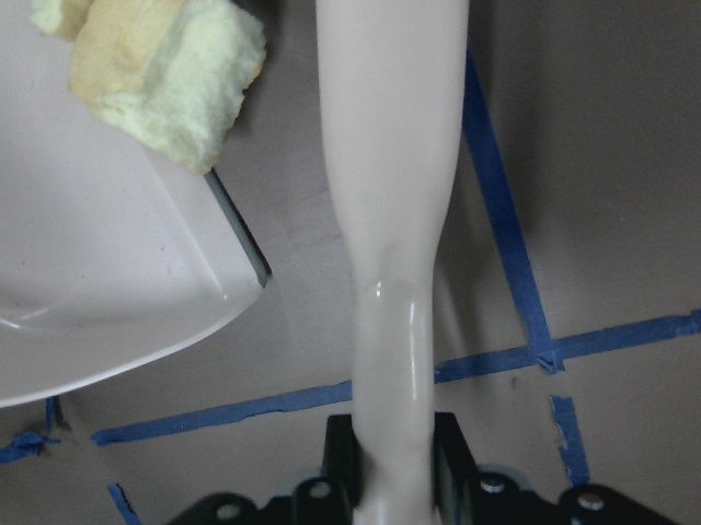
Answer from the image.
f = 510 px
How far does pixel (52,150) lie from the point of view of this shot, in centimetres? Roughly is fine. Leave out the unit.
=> 23
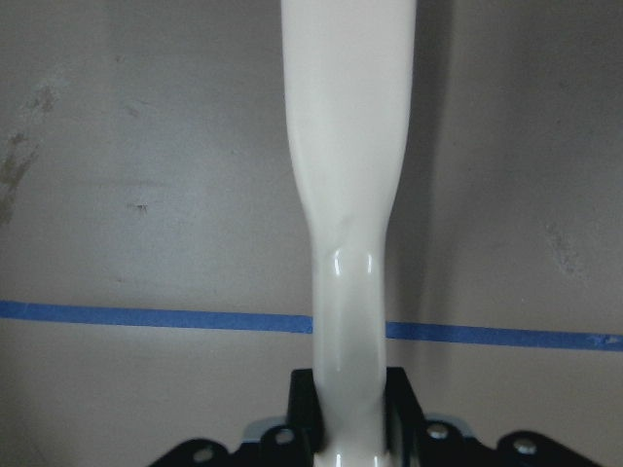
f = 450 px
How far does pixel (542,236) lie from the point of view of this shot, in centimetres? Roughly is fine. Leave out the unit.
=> 22
